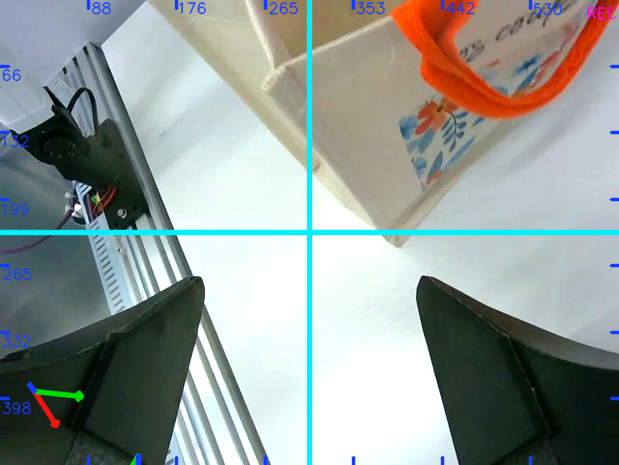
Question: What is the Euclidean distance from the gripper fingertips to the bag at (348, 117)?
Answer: 10.6 cm

